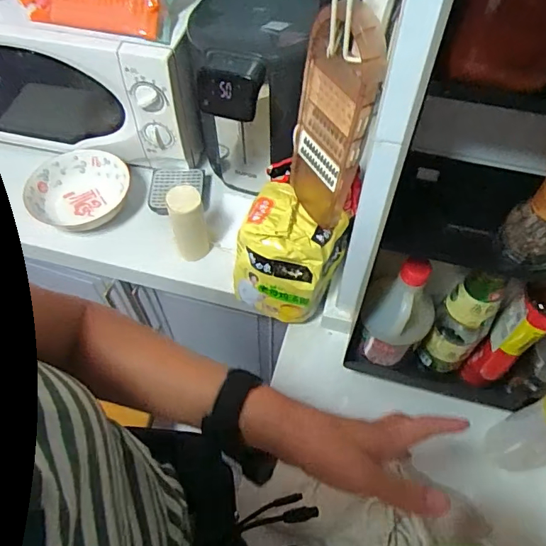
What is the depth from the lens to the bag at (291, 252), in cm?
70.6
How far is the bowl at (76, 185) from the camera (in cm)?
86.5
